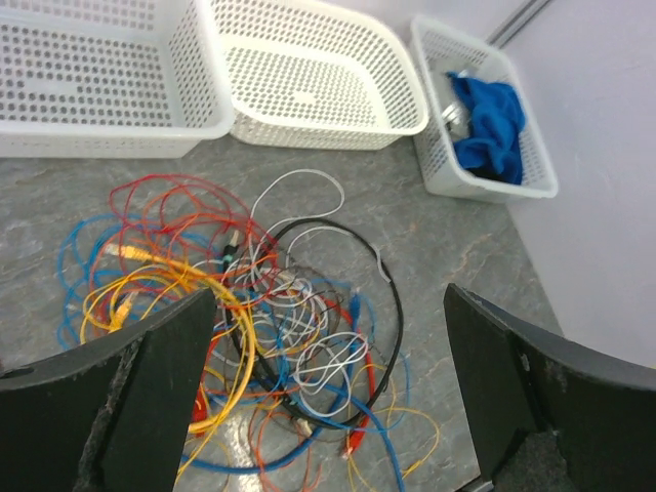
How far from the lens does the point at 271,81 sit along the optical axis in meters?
0.628

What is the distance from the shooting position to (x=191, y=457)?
0.392 metres

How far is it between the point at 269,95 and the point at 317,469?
517 mm

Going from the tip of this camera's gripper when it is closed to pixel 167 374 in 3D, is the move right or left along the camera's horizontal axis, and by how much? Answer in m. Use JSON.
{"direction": "left", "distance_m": 0.042}

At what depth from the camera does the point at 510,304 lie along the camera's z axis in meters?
0.700

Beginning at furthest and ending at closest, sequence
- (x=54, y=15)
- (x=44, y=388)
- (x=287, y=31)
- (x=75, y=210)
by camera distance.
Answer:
1. (x=287, y=31)
2. (x=54, y=15)
3. (x=75, y=210)
4. (x=44, y=388)

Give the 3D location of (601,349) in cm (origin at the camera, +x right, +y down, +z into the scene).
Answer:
(48.5, 18.4, 72.1)

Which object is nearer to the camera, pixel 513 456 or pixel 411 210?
pixel 513 456

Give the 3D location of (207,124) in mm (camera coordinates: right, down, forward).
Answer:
(-148, -144, 468)

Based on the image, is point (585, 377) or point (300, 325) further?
point (300, 325)

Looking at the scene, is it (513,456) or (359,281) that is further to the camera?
(359,281)

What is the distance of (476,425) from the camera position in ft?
0.385

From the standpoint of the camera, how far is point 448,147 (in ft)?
2.003

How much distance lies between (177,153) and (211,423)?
30.9 cm

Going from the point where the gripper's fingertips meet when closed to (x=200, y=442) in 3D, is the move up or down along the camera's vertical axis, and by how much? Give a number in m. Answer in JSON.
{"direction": "down", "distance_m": 0.178}

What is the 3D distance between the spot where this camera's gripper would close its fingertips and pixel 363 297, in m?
0.418

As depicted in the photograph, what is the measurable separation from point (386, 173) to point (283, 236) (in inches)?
9.33

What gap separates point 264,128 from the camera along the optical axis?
0.517 metres

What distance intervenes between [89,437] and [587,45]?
882mm

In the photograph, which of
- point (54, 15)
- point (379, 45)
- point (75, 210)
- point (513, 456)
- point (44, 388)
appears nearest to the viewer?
point (44, 388)

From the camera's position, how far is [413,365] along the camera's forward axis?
0.558 meters

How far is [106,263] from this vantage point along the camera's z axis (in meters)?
0.425

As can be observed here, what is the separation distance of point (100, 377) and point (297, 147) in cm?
54.9

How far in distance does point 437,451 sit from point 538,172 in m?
0.520

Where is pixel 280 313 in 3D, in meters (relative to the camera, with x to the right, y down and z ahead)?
(-0.066, 0.080, 0.493)

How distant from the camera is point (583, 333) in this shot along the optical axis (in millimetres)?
744

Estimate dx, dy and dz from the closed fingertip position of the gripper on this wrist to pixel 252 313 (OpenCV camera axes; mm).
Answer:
(-94, 59, 325)
